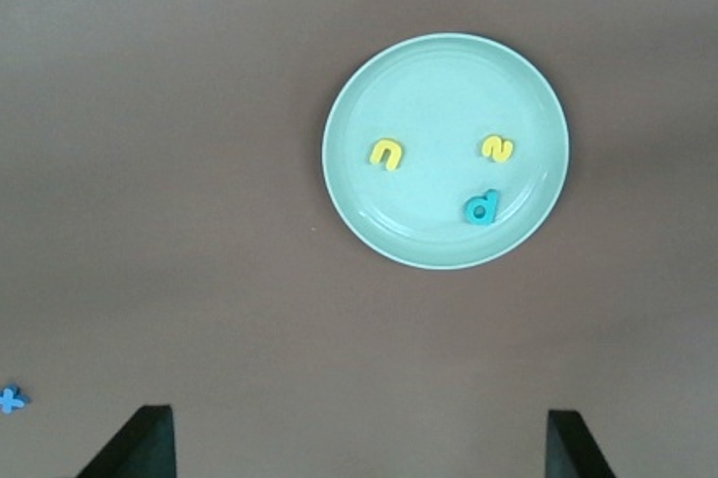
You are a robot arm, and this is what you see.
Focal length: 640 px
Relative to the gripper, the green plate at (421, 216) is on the right.
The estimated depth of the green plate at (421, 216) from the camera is 55.0 cm.
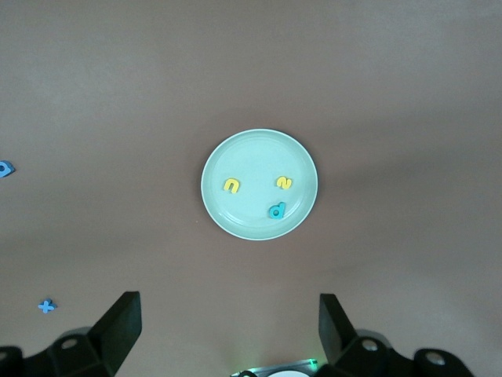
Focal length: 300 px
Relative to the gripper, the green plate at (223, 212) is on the left.
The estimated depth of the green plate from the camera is 54.4 cm.
